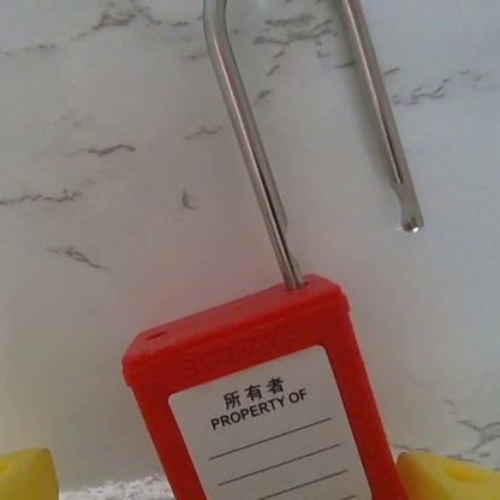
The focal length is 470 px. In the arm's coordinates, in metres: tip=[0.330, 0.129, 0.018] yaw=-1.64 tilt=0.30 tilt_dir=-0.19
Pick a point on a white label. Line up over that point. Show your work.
White label: pixel (271, 451)
Spot straight below the gripper: (225, 475)
Offset right in the image: about 0.007 m
Offset up in the image: about 0.012 m
Image right, in the arm's axes = (cos(yaw), sin(yaw)) = (cos(-1.64), sin(-1.64)) = (-0.069, -0.998)
Image up, in the arm's axes = (-sin(yaw), cos(yaw)) = (0.998, -0.069)
Move = offset right * image right + offset up * image up = 0.007 * (-0.069, -0.998) + 0.012 * (0.998, -0.069) = (0.011, -0.008) m
New position = tip + move = (0.330, 0.129) + (0.011, -0.008) = (0.341, 0.121) m
Distance to move = sqrt(0.011^2 + (-0.008)^2) = 0.014 m
Already lined up (within 0.02 m)? 0.014 < 0.02, so yes
